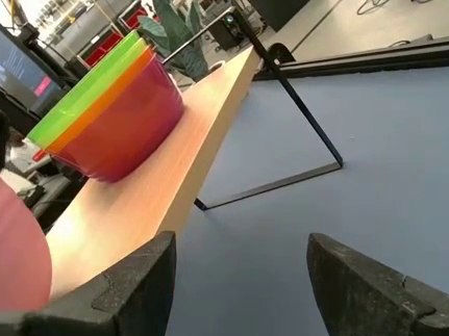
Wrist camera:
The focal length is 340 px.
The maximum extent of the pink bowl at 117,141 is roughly 10 centimeters.
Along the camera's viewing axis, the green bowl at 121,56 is 23 centimeters out.
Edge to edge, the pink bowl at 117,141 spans 4 centimeters.
